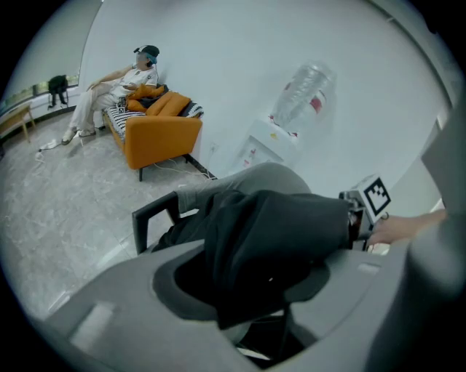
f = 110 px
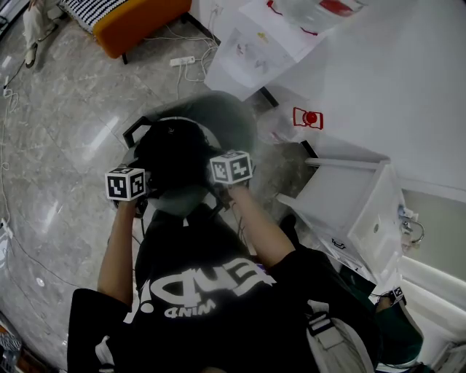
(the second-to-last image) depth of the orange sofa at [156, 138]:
0.666 meters
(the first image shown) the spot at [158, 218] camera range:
0.674 meters
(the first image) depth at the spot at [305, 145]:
0.718 meters
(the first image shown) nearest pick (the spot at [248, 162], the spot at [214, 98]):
the spot at [248, 162]
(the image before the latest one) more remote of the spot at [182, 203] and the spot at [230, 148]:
the spot at [230, 148]
